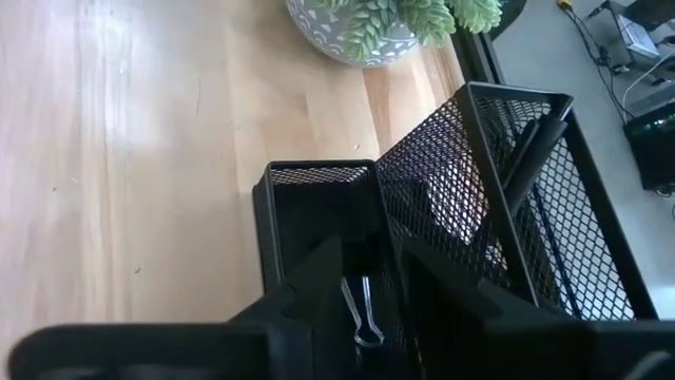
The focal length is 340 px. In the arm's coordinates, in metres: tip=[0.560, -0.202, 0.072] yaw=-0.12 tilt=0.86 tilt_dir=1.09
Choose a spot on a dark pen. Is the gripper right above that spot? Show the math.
Dark pen: pixel (527, 158)
Spot straight below the gripper: (312, 282)
Gap right in the picture ≈ 0.055 m
Gap up in the picture ≈ 0.035 m
Picture right, in the arm's axes = (cos(yaw), sin(yaw)) = (cos(-0.12), sin(-0.12)) = (0.993, -0.120)
Picture up, in the arm's axes = (-sin(yaw), cos(yaw)) = (0.120, 0.993)
Move = gap right * picture right + gap up * picture up = 0.055 * (0.993, -0.120) + 0.035 * (0.120, 0.993) = (0.059, 0.028) m
New position = tip + move = (0.560, -0.202) + (0.059, 0.028) = (0.619, -0.174) m
Distance to move = sqrt(0.059^2 + 0.028^2) = 0.065 m
Lined up (within 0.02 m)? 0.065 >= 0.02, so no
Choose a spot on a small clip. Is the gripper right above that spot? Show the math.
Small clip: pixel (363, 306)
Spot straight below the gripper: (312, 282)
Gap right in the picture ≈ 0.020 m
Gap up in the picture ≈ -0.013 m
Picture right, in the arm's axes = (cos(yaw), sin(yaw)) = (cos(-0.12), sin(-0.12)) = (0.993, -0.120)
Picture up, in the arm's axes = (-sin(yaw), cos(yaw)) = (0.120, 0.993)
Move = gap right * picture right + gap up * picture up = 0.020 * (0.993, -0.120) + (-0.013) * (0.120, 0.993) = (0.018, -0.015) m
New position = tip + move = (0.560, -0.202) + (0.018, -0.015) = (0.578, -0.217) m
Distance to move = sqrt(0.018^2 + (-0.015)^2) = 0.023 m
Lined up (within 0.02 m)? 0.023 >= 0.02, so no
